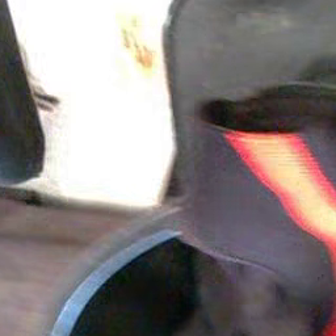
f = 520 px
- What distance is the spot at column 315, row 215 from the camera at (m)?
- 0.113 meters
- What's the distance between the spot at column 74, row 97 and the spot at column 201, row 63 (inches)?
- 21.2 inches
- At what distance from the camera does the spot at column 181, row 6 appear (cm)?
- 42.7 centimeters
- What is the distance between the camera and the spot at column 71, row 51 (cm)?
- 91.1 centimeters
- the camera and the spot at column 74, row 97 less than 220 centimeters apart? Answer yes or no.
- yes
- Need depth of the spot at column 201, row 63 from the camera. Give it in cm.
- 44.0 centimeters
